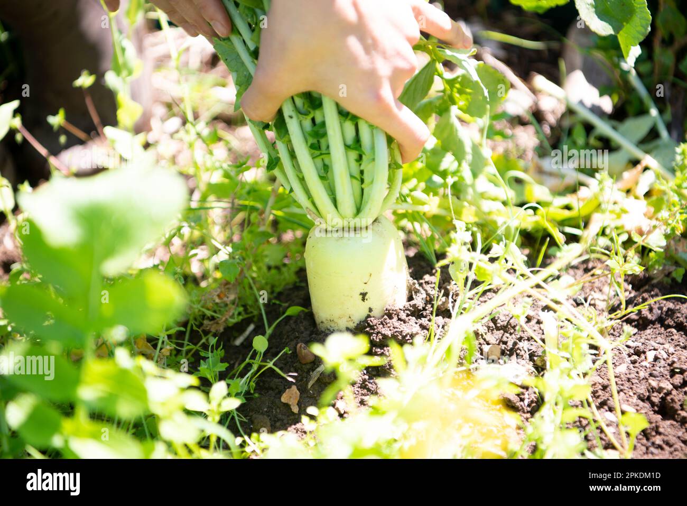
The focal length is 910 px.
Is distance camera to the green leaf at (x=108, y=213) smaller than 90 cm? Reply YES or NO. YES
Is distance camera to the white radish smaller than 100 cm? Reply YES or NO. YES
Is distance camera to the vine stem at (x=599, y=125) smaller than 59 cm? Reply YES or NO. NO
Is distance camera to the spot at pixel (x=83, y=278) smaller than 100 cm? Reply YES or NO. YES
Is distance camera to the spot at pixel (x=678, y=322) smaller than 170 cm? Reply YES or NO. YES
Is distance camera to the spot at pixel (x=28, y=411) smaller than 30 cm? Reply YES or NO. NO
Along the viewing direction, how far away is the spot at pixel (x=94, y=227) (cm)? The camera is 49.4 cm from the spot at pixel (x=94, y=227).
